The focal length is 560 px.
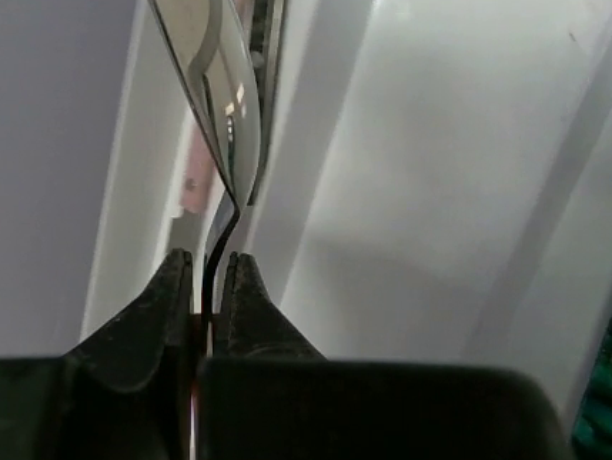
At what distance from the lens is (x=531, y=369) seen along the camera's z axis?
0.179 metres

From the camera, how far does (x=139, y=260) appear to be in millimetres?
269

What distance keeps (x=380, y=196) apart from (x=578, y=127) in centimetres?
6.4

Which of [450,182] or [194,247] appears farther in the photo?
[194,247]

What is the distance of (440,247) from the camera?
0.622 ft

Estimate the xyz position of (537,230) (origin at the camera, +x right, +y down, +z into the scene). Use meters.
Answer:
(0.067, 0.000, 0.172)

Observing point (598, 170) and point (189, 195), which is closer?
point (598, 170)

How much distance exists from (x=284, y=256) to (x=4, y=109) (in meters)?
0.136

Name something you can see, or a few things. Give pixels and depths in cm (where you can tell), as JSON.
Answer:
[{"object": "shiny silver metal spoon", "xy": [197, 40]}, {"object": "flat white plastic divided tray", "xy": [418, 139], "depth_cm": 18.9}]

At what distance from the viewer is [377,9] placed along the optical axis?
0.628 ft

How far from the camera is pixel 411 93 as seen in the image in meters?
0.188

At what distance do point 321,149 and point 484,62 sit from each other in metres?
0.063

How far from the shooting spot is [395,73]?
0.624ft

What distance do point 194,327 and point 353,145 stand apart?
0.410ft

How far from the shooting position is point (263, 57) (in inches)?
8.45

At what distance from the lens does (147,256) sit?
272 mm

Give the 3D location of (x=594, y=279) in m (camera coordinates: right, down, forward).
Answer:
(0.079, 0.013, 0.165)

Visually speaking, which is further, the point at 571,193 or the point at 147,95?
the point at 147,95
